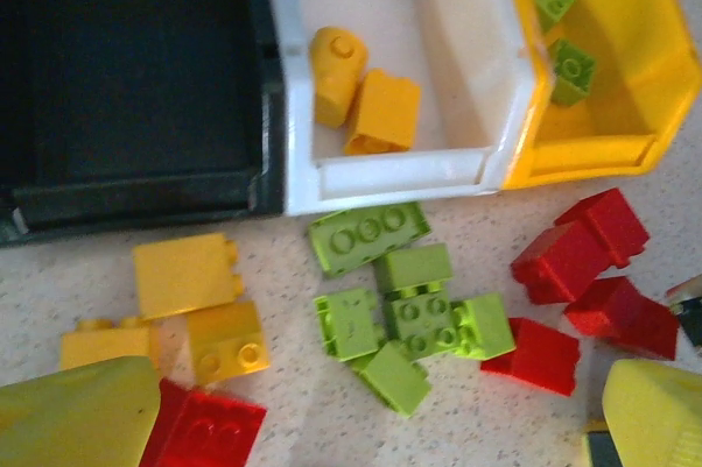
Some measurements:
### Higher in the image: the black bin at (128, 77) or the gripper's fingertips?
the black bin at (128, 77)

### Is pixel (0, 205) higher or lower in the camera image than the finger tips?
higher

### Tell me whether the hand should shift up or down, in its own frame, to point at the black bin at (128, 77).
up

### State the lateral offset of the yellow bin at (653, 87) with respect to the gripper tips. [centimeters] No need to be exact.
17 right

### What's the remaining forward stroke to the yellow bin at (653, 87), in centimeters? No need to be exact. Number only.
22

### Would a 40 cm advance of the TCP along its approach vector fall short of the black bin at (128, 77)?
no

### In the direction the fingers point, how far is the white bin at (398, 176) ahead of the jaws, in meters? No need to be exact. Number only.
0.15

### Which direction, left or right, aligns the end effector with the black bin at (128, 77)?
left

